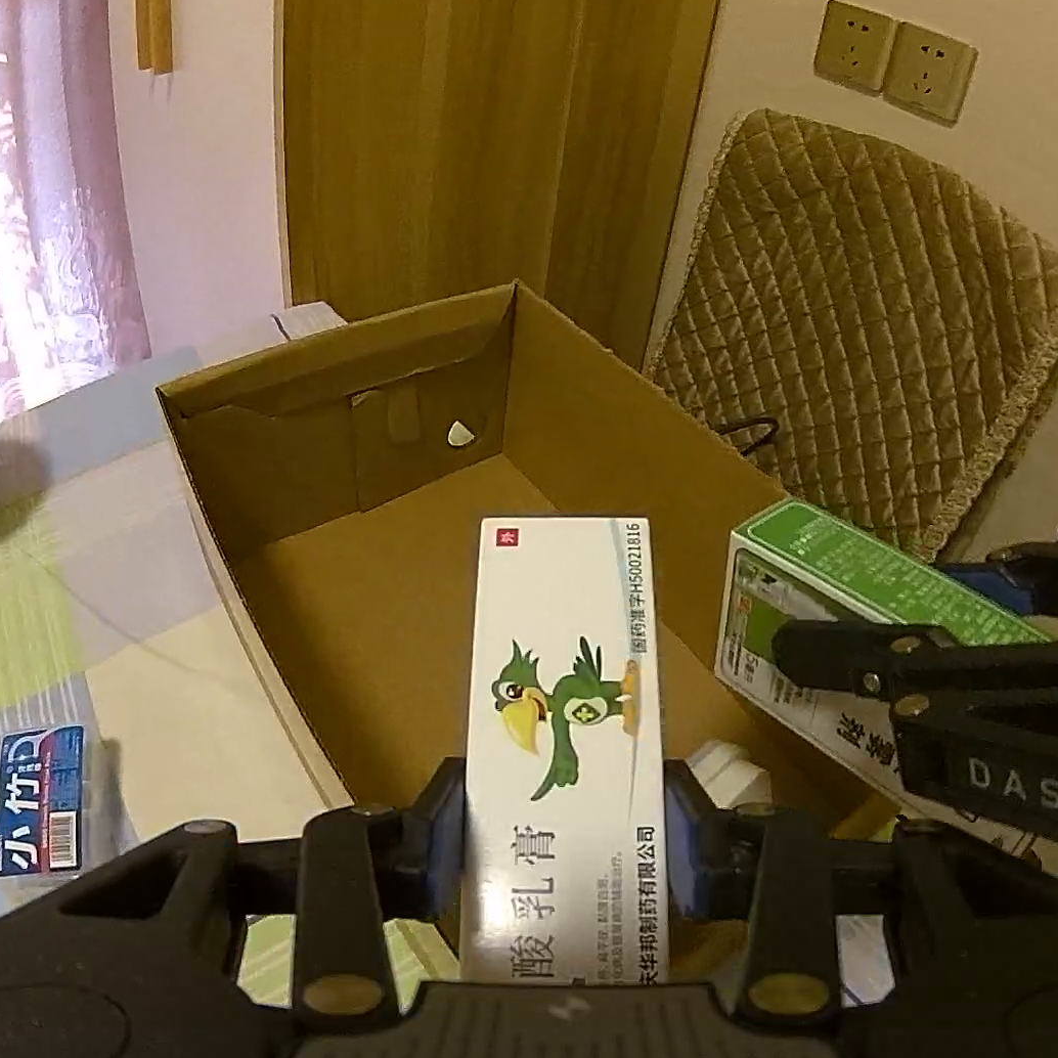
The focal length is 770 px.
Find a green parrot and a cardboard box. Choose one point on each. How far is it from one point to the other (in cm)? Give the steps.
Green parrot: at (581, 698), depth: about 14.6 cm
Cardboard box: at (564, 753), depth: about 14.1 cm
Difference across the image: about 1.0 cm
Depth difference = 14.6 - 14.1 = 0.5 cm
Straight-line distance = sqrt(difference across the image^2 + depth difference^2) = sqrt(1.0^2 + 0.5^2) = 1.1 cm
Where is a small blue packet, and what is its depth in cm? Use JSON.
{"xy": [41, 767], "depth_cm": 28.4}
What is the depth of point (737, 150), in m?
0.683
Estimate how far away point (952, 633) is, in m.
0.159
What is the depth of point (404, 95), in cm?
53.5
